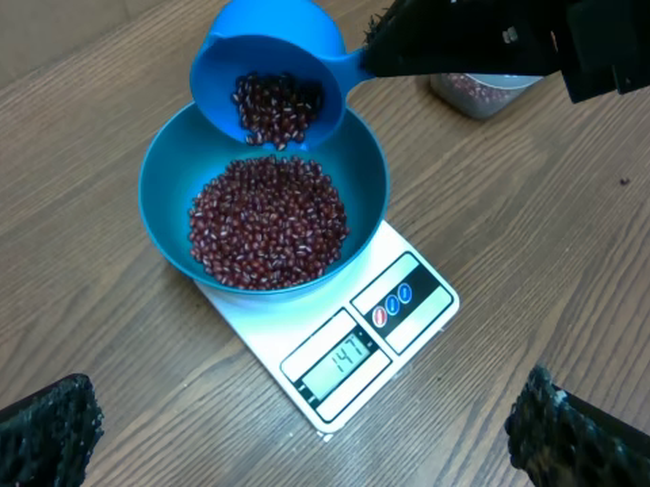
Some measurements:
Query: Range to the scale @ (427, 290)?
Result: 354 mm
Query: Checking: how far is the display @ (345, 359) from my camera right now?
Result: 328 mm
Query: Figure out whether the bowl @ (169, 203) or the blue scoop @ (274, 22) is nearer the camera.
Result: the blue scoop
Query: Along the viewing direction, how far away is the beans @ (268, 223)?
Result: 329 mm
Query: Is the spot at (299, 83) farther from the camera than the spot at (392, 355), or is it the other way around?
Result: the spot at (392, 355)
Query: Checking: how far is the spot at (511, 311) from my camera right now?
Result: 369 mm
Query: Compute the depth of the spot at (611, 356) in camera coordinates.
Result: 357 mm
